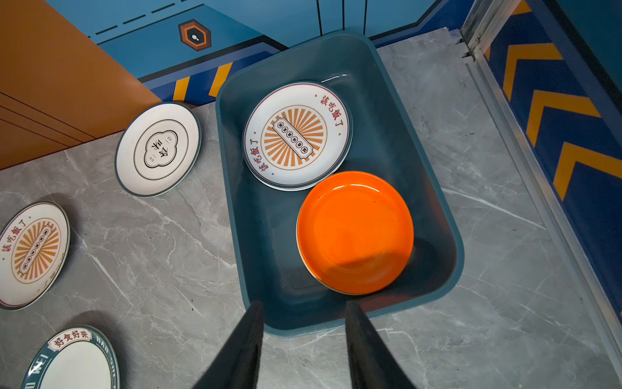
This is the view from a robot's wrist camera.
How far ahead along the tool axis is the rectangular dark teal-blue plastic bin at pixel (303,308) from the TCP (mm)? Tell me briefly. 132mm more.
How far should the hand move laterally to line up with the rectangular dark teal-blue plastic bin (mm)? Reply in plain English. For the rectangular dark teal-blue plastic bin: 3mm to the left.
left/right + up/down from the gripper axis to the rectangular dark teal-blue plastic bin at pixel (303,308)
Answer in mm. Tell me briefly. Shift 3mm to the left and 174mm down.
